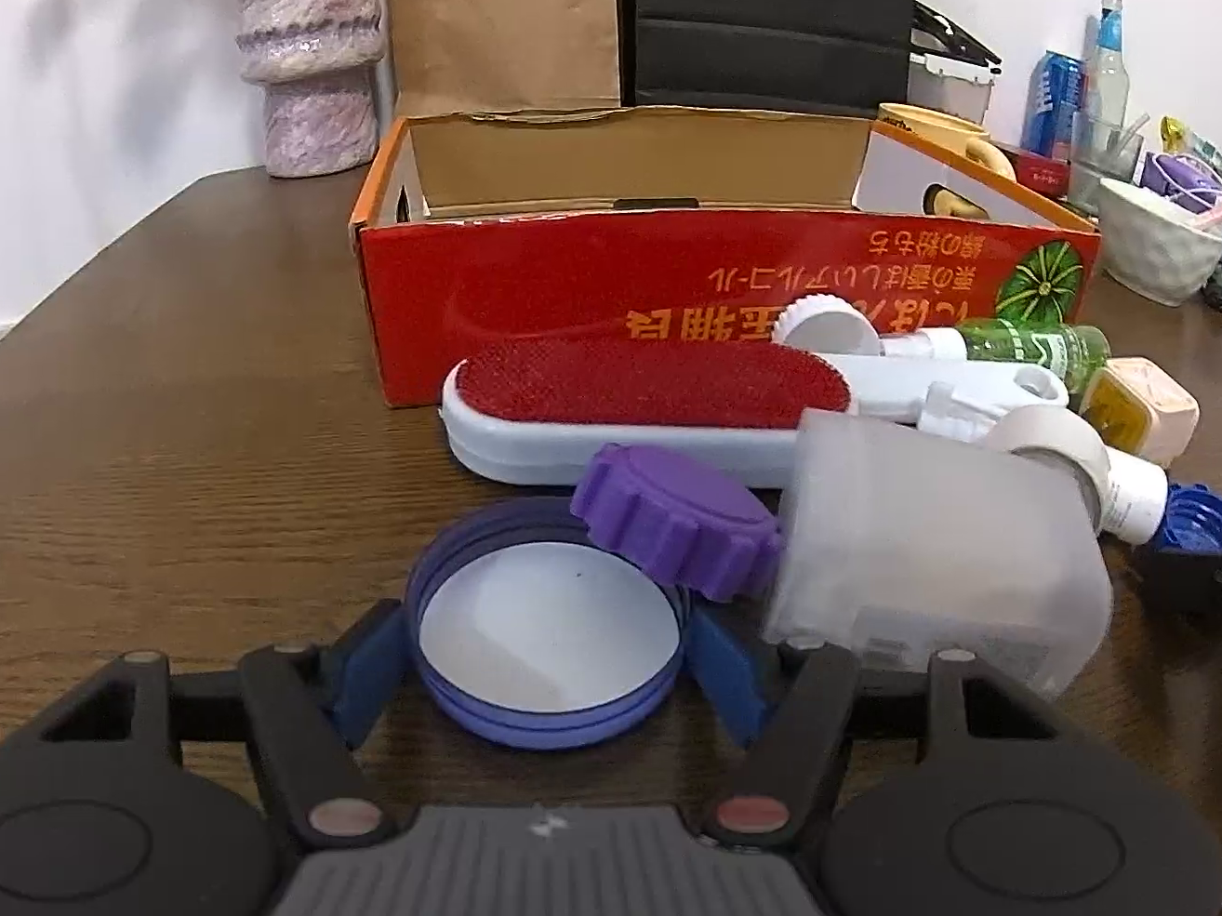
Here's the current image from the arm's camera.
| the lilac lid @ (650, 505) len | 5.0 centimeters. |
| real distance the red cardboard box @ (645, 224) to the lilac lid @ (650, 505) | 11.3 centimeters. |
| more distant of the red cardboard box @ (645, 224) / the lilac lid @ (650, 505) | The red cardboard box. |
